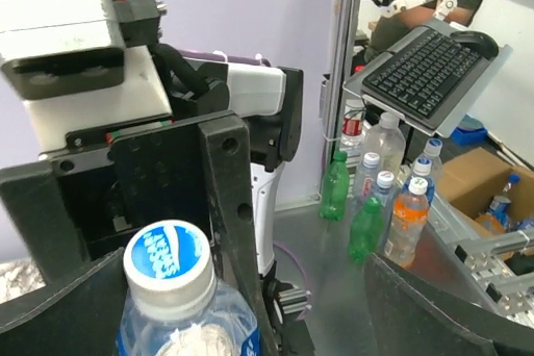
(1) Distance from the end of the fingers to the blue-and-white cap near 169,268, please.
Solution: approximately 1.1 inches
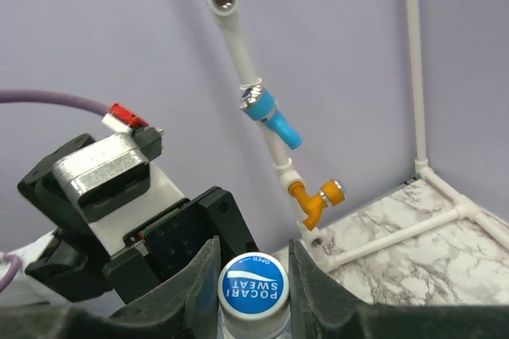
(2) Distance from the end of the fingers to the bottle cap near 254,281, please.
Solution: approximately 0.9 inches
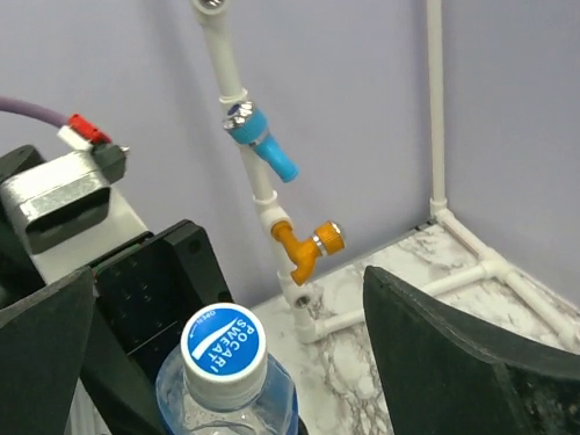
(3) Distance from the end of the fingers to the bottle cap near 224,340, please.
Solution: approximately 0.9 inches
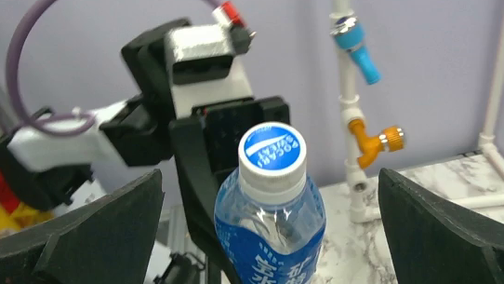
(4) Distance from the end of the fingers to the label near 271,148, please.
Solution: approximately 0.5 inches
